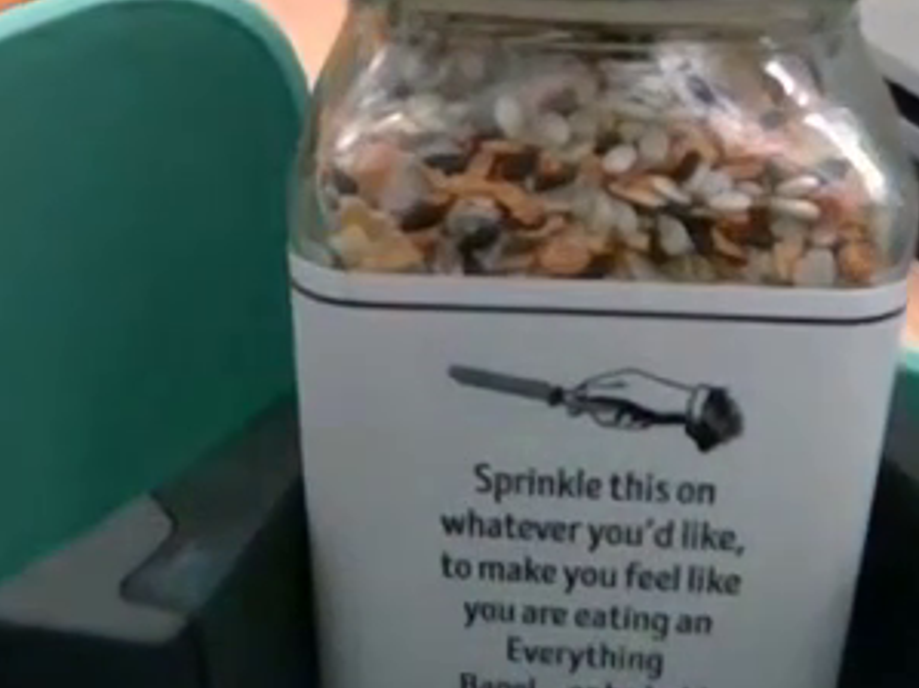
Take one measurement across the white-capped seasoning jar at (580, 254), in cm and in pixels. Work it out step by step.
True size ≈ 4.3 cm
Opposite edges: (293, 253), (910, 257)
Size in pixels = √((910 − 293)² + (257 − 253)²) = 617 px
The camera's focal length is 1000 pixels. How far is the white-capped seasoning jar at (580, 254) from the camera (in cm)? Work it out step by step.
Distance from the camera = focal length × true size ÷ size in pixels = 1000 × 4.3 ÷ 617 = 7.0 cm
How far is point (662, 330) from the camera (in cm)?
6.7
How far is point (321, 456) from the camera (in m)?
0.07
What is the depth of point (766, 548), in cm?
7.3
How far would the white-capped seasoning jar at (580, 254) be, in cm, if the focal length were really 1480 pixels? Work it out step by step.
Distance from the camera = focal length × true size ÷ size in pixels = 1480 × 4.3 ÷ 617 = 10.3 cm
